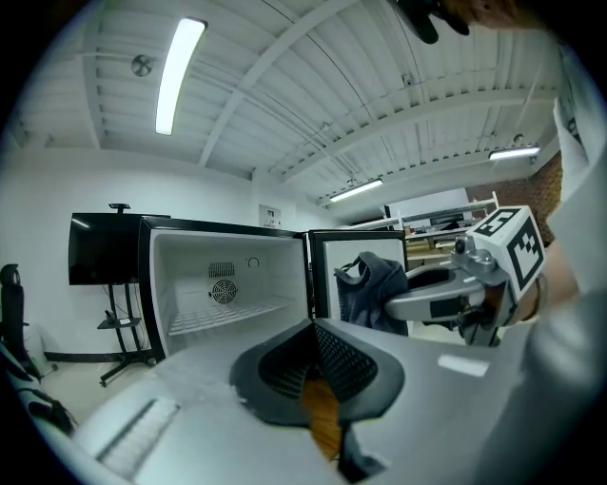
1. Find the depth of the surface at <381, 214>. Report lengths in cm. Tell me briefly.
The range from the camera to the surface at <381, 214> is 398.2 cm.
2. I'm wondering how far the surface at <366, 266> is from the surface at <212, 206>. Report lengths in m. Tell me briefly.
The straight-line distance between the surface at <212, 206> and the surface at <366, 266> is 2.483 m.
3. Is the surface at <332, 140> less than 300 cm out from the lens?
Yes.
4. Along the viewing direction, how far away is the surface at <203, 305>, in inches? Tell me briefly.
The camera is separated from the surface at <203, 305> by 15.1 in.
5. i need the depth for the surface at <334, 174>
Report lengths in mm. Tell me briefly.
The surface at <334, 174> lies at roughly 2868 mm from the camera.
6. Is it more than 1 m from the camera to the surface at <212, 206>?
Yes.
